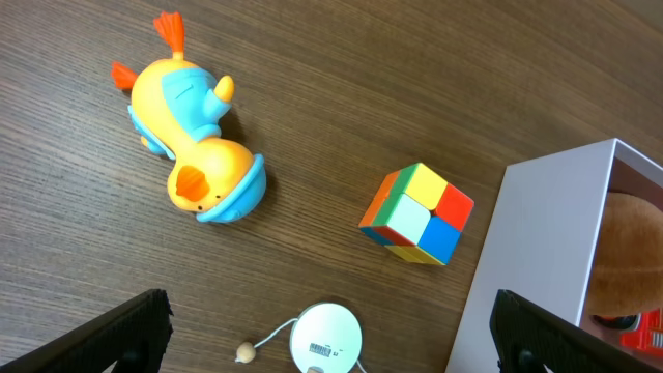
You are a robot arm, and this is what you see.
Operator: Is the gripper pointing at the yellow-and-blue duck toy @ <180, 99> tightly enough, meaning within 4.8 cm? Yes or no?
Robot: no
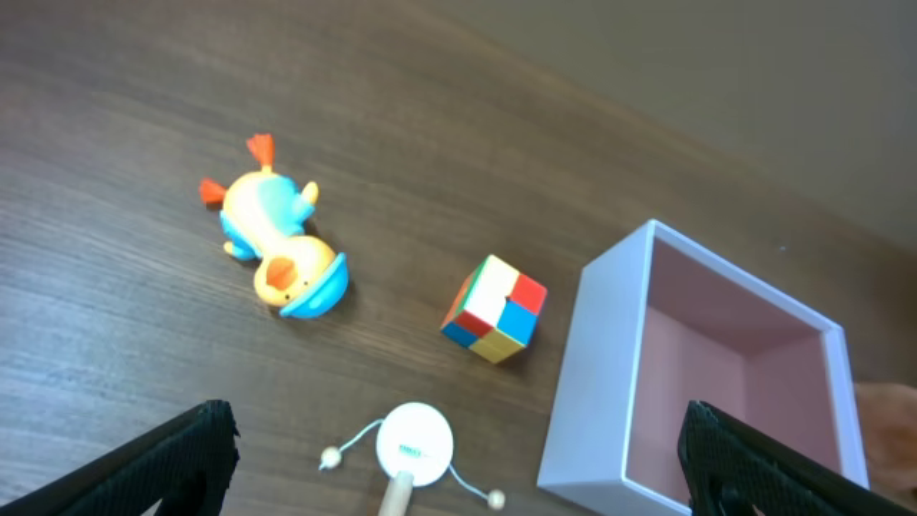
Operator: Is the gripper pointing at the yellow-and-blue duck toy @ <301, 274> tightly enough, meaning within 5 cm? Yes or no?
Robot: no
